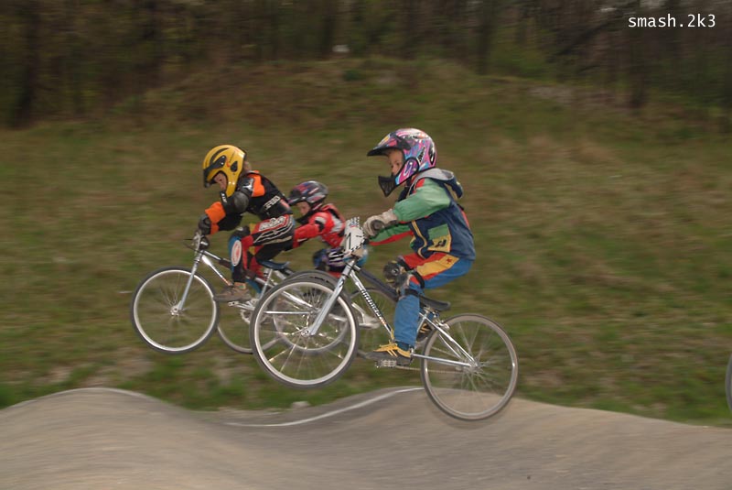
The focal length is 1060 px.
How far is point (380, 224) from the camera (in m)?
4.480
